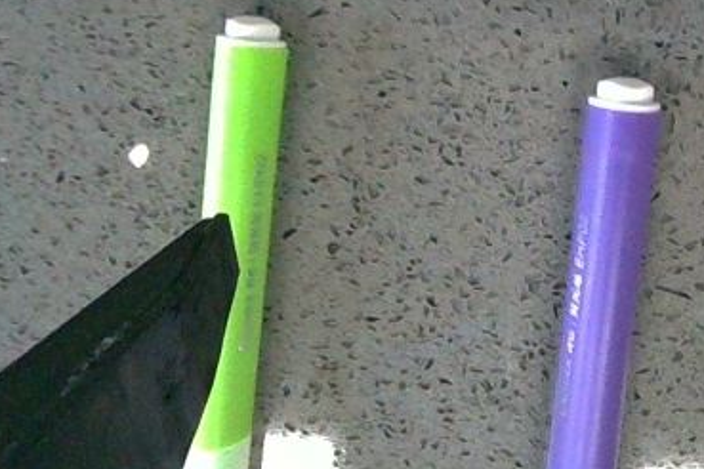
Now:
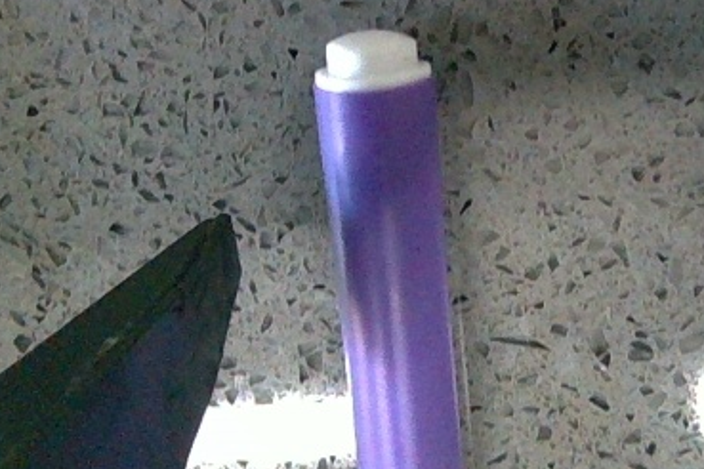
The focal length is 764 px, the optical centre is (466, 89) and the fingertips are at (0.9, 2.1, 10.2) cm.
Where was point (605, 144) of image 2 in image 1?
out of view
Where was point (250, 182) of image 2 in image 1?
[519, 161]
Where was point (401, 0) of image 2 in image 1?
[640, 62]
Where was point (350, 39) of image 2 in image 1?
[615, 79]
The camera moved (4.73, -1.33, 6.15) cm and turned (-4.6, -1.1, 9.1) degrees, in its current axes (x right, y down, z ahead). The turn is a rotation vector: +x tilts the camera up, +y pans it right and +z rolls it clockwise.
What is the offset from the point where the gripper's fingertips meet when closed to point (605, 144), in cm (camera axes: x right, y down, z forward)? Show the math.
Match in image 1: out of view, so can't triangulate
Estimated depth ≈ 10.3 cm
Right of the camera = (x − centre x) × depth ÷ focal length = (605 − 466) × 10.3 ÷ 764 = 1.9 cm
Down from the camera = (y − centre y) × depth ÷ focal length = (144 − 89) × 10.3 ÷ 764 = 0.7 cm
Offset = (right, down, depth) − fingertips = (1.9, 0.7, 10.3) − (0.9, 2.1, 10.2) = (1.0, -1.4, 0.1) cm
Between the fingers? maybe
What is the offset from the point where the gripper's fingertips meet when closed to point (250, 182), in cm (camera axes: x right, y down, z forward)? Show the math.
Match in image 1: (519, 161)
Lens distortion: small
With the camera's turn undone = (519, 161) rotated by (4.6, 1.1, -9.1) degrees = (539, 89)
Shift in x = 539 − 250 = 289 px
Pixels from centre = 539 − 466 = 73 px
Depth = (focal length × move right − pixels from centre × move ahead) ÷ shift = (764 × 4.73 − 73 × 6.15) ÷ 289 = (3613.72 − 448.95) ÷ 289 = 3164.77 ÷ 289 = 11.0 cm
Right of the camera = (x − centre x) × depth ÷ focal length = (250 − 466) × 11.0 ÷ 764 = -3.1 cm
Down from the camera = (y − centre y) × depth ÷ focal length = (182 − 89) × 11.0 ÷ 764 = 1.3 cm
Offset = (right, down, depth) − fingertips = (-3.1, 1.3, 11.0) − (0.9, 2.1, 10.2) = (-4.0, -0.8, 0.8) cm
Between the fingers? maybe
